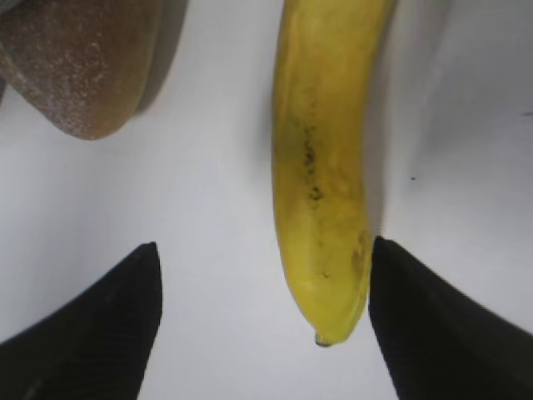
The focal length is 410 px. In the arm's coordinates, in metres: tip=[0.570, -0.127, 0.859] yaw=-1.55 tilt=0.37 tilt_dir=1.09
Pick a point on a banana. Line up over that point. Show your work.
Banana: pixel (325, 167)
Where the gripper would land: (290, 233)
Offset right in the image ≈ 0.012 m
Offset up in the image ≈ 0.027 m
Image right, in the arm's axes = (cos(yaw), sin(yaw)) = (cos(-1.55), sin(-1.55)) = (0.021, -1.000)
Image up, in the arm's axes = (-sin(yaw), cos(yaw)) = (1.000, 0.021)
Move = offset right · image right + offset up · image up = 0.012 · (0.021, -1.000) + 0.027 · (1.000, 0.021) = (0.027, -0.011) m
Goal = tip + move = (0.570, -0.127) + (0.027, -0.011) = (0.597, -0.138) m
Distance to move = √(0.027² + (-0.011)²) = 0.029 m
Lined up to begin with (within 0.02 m)? 0.029 ≥ 0.02, so no
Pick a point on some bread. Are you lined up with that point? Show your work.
Bread: pixel (84, 67)
Where the gripper would land: (290, 233)
Offset right in the image ≈ -0.072 m
Offset up in the image ≈ 0.059 m
Image right, in the arm's axes = (cos(yaw), sin(yaw)) = (cos(-1.55), sin(-1.55)) = (0.021, -1.000)
Image up, in the arm's axes = (-sin(yaw), cos(yaw)) = (1.000, 0.021)
Move = offset right · image right + offset up · image up = -0.072 · (0.021, -1.000) + 0.059 · (1.000, 0.021) = (0.057, 0.073) m
Goal = tip + move = (0.570, -0.127) + (0.057, 0.073) = (0.627, -0.054) m
Distance to move = √(0.057² + 0.073²) = 0.093 m
Lined up (within 0.02 m)? 0.093 ≥ 0.02, so no
